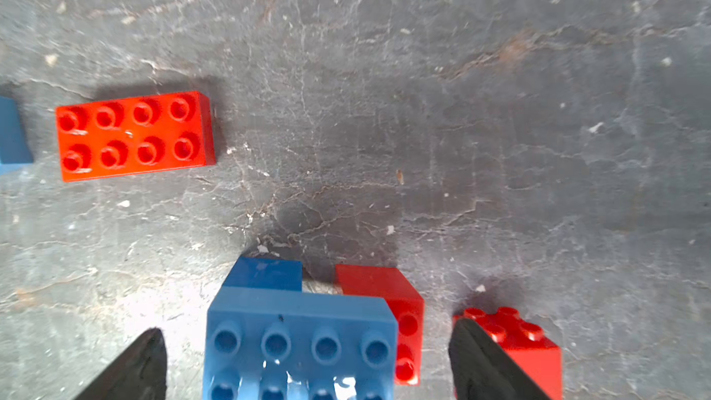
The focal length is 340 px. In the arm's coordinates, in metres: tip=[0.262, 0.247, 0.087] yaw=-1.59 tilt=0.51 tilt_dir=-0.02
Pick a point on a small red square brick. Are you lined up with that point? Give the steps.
Small red square brick: at (521, 346)
Where the gripper would land: (307, 328)
Error right in the picture ≈ 0.089 m
Error up in the picture ≈ -0.018 m
Picture right, in the arm's axes = (cos(yaw), sin(yaw)) = (cos(-1.59), sin(-1.59)) = (-0.019, -1.000)
Picture up, in the arm's axes = (-sin(yaw), cos(yaw)) = (1.000, -0.019)
Move = error right * picture right + error up * picture up = 0.089 * (-0.019, -1.000) + (-0.018) * (1.000, -0.019) = (-0.020, -0.089) m
Goal = tip + move = (0.262, 0.247) + (-0.020, -0.089) = (0.242, 0.158) m
Distance to move = sqrt((-0.020)^2 + (-0.089)^2) = 0.091 m
Lined up (within 0.02 m)? 0.091 >= 0.02, so no
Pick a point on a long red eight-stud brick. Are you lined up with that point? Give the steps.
Long red eight-stud brick: at (136, 135)
Where the gripper would land: (307, 328)
Error right in the picture ≈ -0.076 m
Error up in the picture ≈ 0.064 m
Picture right, in the arm's axes = (cos(yaw), sin(yaw)) = (cos(-1.59), sin(-1.59)) = (-0.019, -1.000)
Picture up, in the arm's axes = (-sin(yaw), cos(yaw)) = (1.000, -0.019)
Move = error right * picture right + error up * picture up = -0.076 * (-0.019, -1.000) + 0.064 * (1.000, -0.019) = (0.065, 0.075) m
Goal = tip + move = (0.262, 0.247) + (0.065, 0.075) = (0.327, 0.322) m
Distance to move = sqrt(0.065^2 + 0.075^2) = 0.099 m
Lined up (within 0.02 m)? 0.099 >= 0.02, so no
